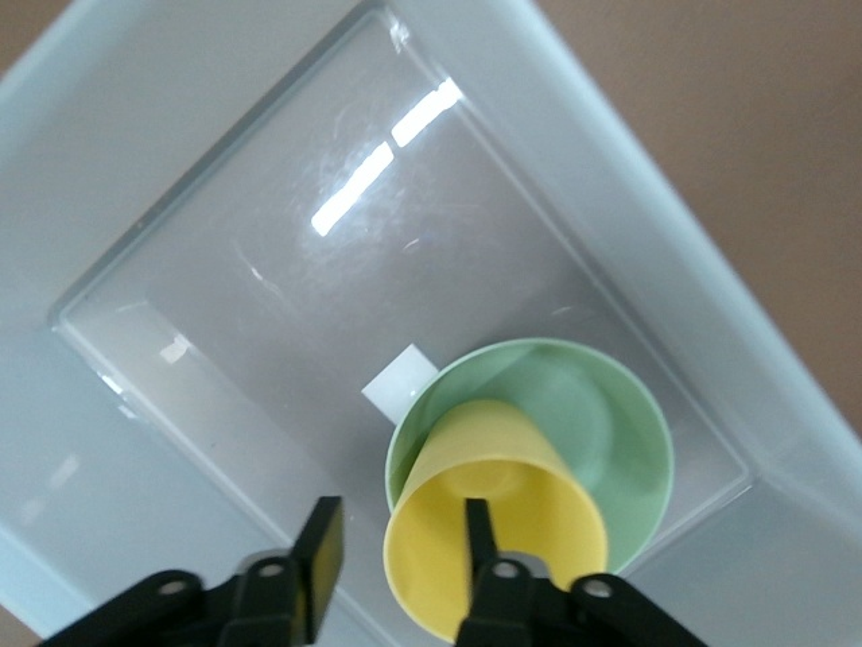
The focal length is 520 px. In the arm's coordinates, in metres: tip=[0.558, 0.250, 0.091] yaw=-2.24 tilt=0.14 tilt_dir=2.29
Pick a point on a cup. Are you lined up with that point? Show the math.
Cup: pixel (486, 450)
Spot straight below the gripper: (408, 486)
Gap right in the image ≈ 0.028 m
Gap up in the image ≈ 0.017 m
Image right, in the arm's axes = (cos(yaw), sin(yaw)) = (cos(-2.24), sin(-2.24)) = (-0.620, -0.784)
Image up, in the arm's axes = (-sin(yaw), cos(yaw)) = (0.784, -0.620)
Move = gap right × image right + gap up × image up = 0.028 × (-0.620, -0.784) + 0.017 × (0.784, -0.620) = (-0.004, -0.032) m
New position = tip + move = (0.558, 0.250) + (-0.004, -0.032) = (0.554, 0.218) m
Length of the move = √((-0.004)² + (-0.032)²) = 0.032 m
Lined up (within 0.02 m)? 0.032 ≥ 0.02, so no
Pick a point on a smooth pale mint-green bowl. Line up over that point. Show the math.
Smooth pale mint-green bowl: pixel (587, 403)
Spot straight below the gripper: (408, 486)
Gap right in the image ≈ 0.081 m
Gap up in the image ≈ 0.005 m
Image right, in the arm's axes = (cos(yaw), sin(yaw)) = (cos(-2.24), sin(-2.24)) = (-0.620, -0.784)
Image up, in the arm's axes = (-sin(yaw), cos(yaw)) = (0.784, -0.620)
Move = gap right × image right + gap up × image up = 0.081 × (-0.620, -0.784) + 0.005 × (0.784, -0.620) = (-0.046, -0.067) m
New position = tip + move = (0.558, 0.250) + (-0.046, -0.067) = (0.512, 0.183) m
Length of the move = √((-0.046)² + (-0.067)²) = 0.081 m
Lined up to begin with (within 0.02 m)? 0.081 ≥ 0.02, so no
